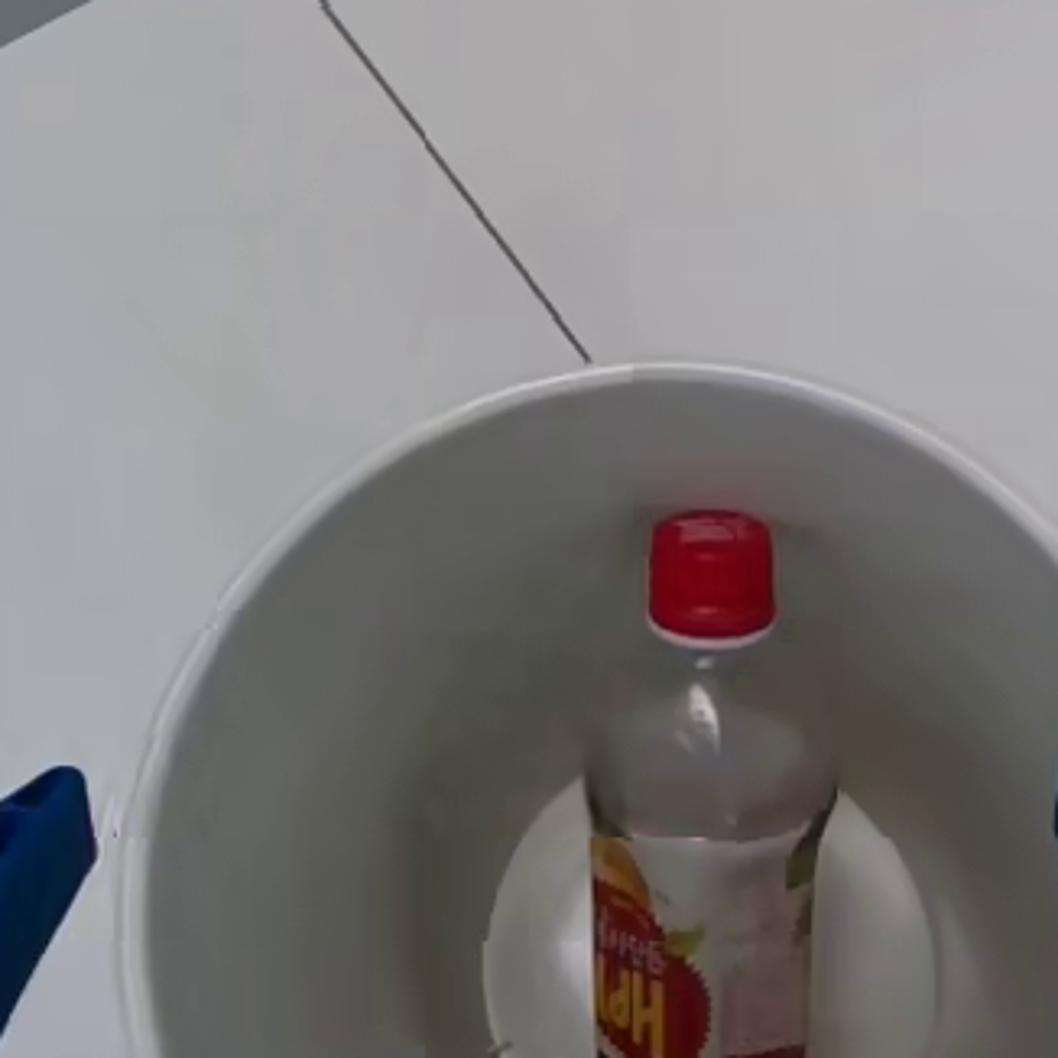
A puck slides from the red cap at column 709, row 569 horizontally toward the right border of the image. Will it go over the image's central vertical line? no
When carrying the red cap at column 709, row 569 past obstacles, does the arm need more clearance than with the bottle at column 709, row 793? no
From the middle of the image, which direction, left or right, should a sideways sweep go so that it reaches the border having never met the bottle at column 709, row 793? left
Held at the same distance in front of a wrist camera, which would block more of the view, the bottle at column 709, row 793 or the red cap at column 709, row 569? the bottle
